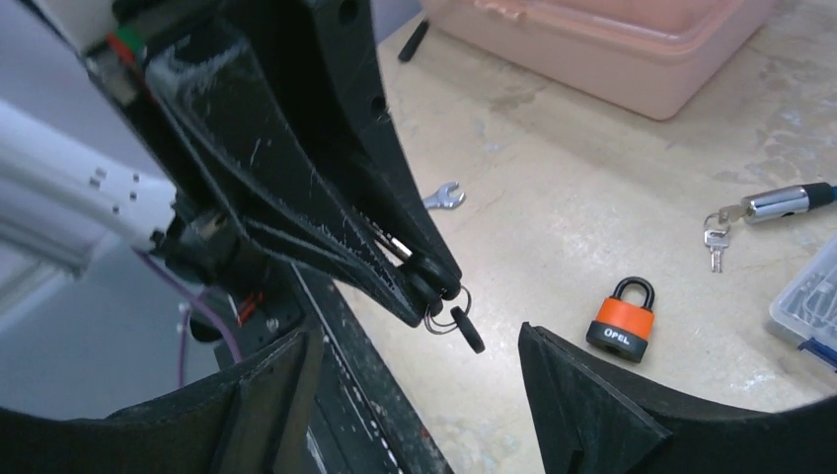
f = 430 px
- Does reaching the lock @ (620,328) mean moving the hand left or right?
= right
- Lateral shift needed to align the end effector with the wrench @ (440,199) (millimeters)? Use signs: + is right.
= +19
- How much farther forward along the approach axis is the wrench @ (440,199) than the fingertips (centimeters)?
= 29.9
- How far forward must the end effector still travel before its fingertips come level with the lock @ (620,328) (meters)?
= 0.108
